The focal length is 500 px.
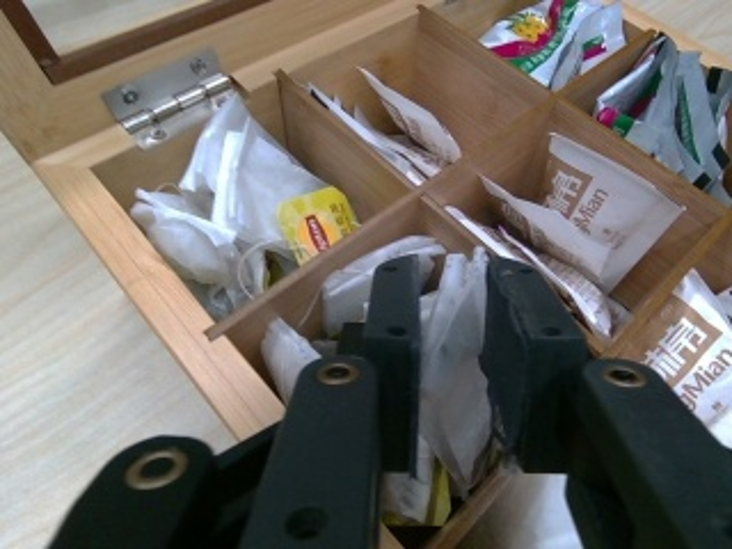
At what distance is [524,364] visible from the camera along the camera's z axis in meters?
0.075

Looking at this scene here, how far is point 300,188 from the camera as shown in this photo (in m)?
0.167

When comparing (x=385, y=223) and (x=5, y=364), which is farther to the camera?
(x=5, y=364)

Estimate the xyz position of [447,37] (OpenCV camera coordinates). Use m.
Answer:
(0.033, -0.095, 0.196)

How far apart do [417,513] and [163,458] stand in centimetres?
6.6

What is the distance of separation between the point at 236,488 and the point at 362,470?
0.075ft

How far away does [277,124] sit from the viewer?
18.5cm

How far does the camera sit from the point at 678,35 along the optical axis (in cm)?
19.5

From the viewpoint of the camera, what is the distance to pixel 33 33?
5.59 inches

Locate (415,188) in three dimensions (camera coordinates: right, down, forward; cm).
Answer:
(1.5, -2.6, 14.9)

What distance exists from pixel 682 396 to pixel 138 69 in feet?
0.639

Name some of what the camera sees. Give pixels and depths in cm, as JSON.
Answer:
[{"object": "white tea sachet", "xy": [454, 378], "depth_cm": 9.8}]

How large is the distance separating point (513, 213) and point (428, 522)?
0.334 ft

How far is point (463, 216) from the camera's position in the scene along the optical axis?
0.158 m

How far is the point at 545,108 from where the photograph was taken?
169 mm

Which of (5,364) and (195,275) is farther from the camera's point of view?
(5,364)

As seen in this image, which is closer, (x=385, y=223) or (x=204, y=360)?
(x=204, y=360)

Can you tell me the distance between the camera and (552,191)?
17.7 cm
